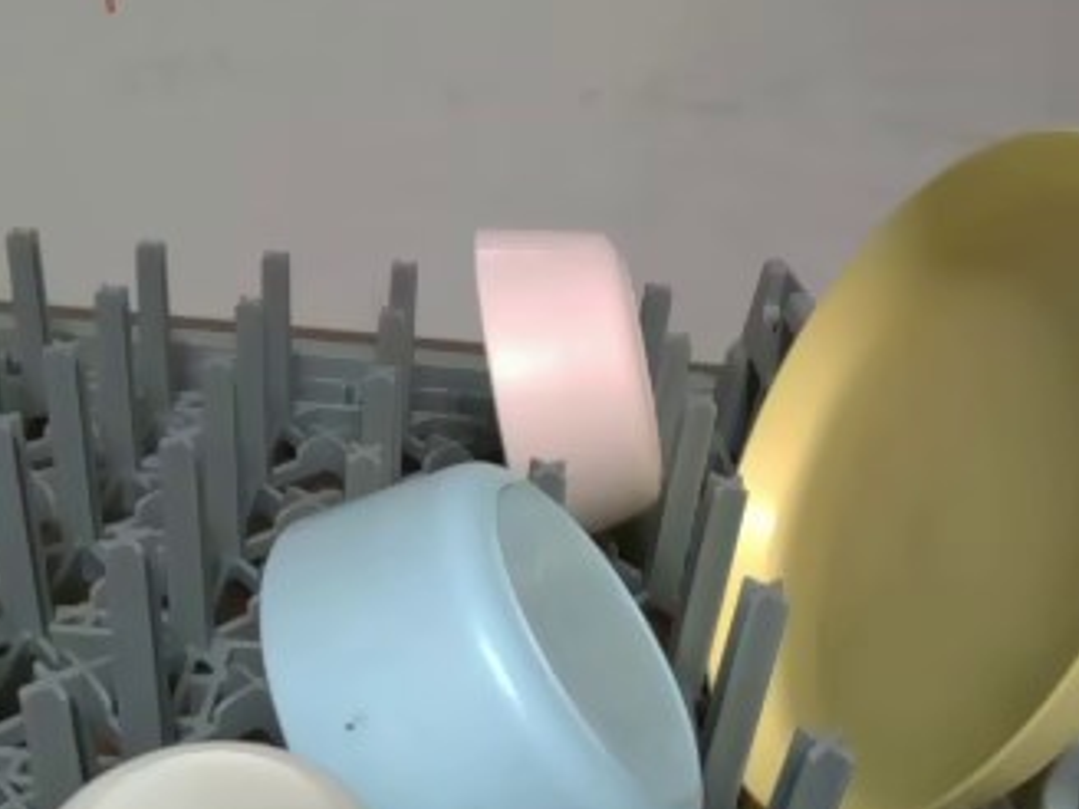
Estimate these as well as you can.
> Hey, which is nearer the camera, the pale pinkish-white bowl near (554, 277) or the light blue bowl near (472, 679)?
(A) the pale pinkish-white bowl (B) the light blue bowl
B
